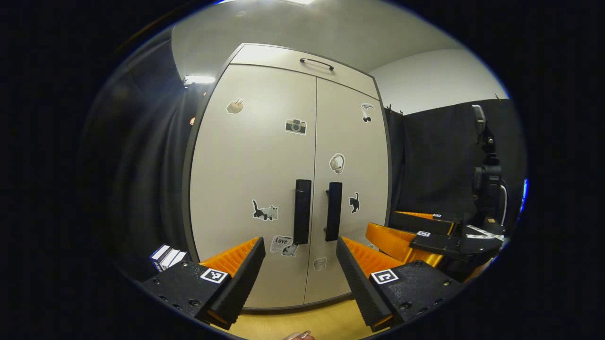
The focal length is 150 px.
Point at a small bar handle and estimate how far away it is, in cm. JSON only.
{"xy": [332, 67], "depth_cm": 36.9}
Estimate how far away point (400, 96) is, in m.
1.21
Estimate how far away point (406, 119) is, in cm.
110.0
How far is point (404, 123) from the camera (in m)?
1.12
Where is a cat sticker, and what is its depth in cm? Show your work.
Position in the image: (264, 210)
Endpoints: (253, 208), (278, 216)
Size in pixels = √((278 − 253)² + (216 − 208)²) = 26 px
Physical size ≈ 5.0 cm
Depth = focal length × physical size / size in pixels = 150 × 5.0 / 26 = 28.8 cm
